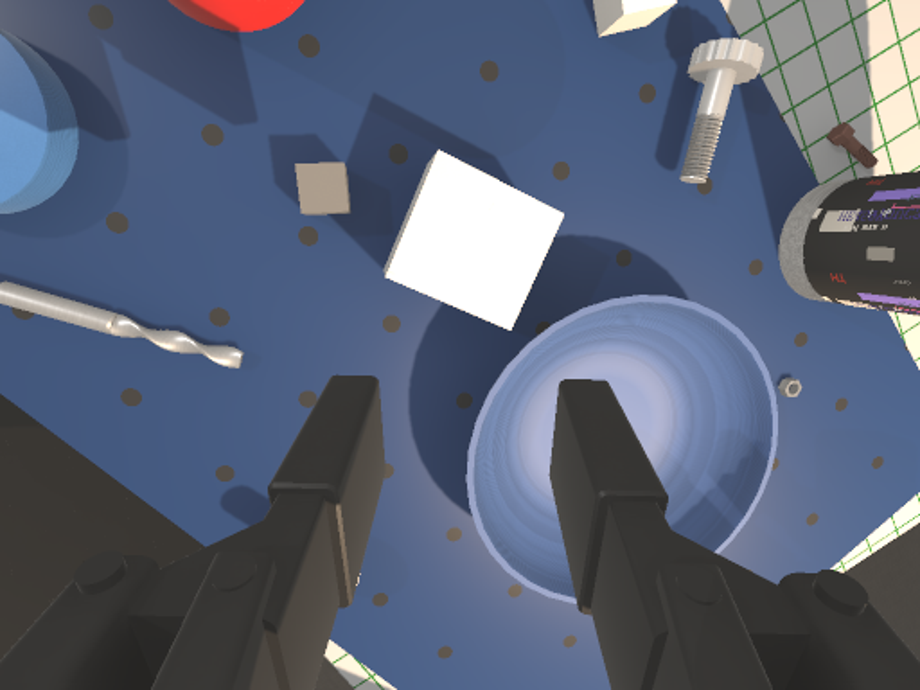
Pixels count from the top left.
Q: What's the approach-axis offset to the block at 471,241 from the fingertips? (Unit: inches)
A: 4.0
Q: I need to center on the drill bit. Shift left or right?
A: left
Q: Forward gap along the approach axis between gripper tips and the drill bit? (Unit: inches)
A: 3.8
